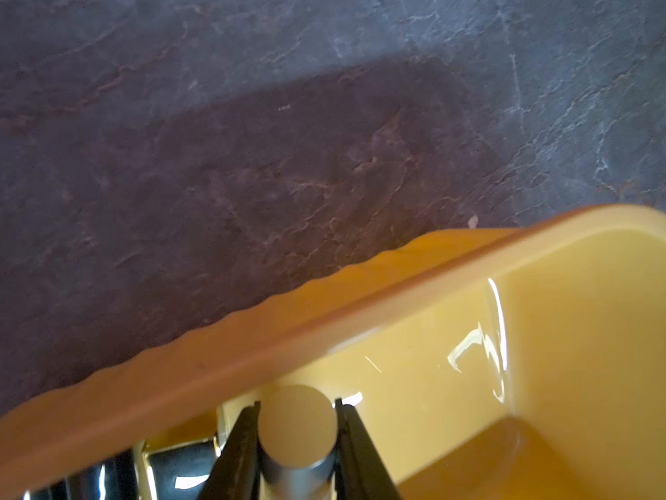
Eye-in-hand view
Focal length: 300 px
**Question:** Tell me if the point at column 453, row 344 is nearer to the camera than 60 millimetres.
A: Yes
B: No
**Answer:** B

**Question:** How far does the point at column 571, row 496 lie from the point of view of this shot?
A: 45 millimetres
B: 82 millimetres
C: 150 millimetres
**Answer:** C

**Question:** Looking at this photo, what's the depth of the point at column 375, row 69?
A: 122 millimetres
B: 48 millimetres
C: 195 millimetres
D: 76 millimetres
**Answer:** A

